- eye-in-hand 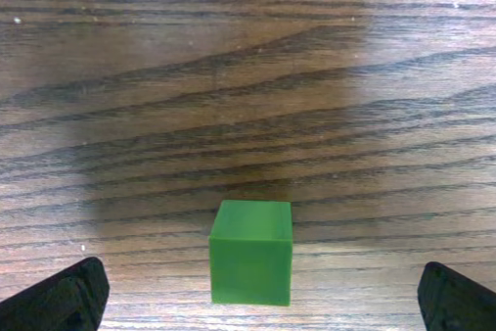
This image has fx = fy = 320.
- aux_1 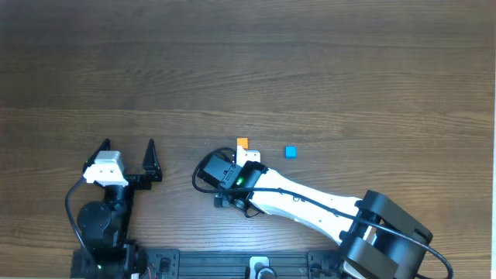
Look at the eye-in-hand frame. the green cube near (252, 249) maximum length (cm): 3.5
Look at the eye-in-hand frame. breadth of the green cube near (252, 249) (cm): 2.5
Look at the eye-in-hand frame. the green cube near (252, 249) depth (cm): 9.6
